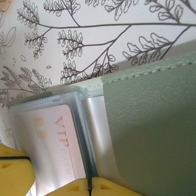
### in the cam frame, jaws up or down toward the green cover near 174,135
Up.

### Checking alignment with the green cover near 174,135: does the arm go left or right?
Right.

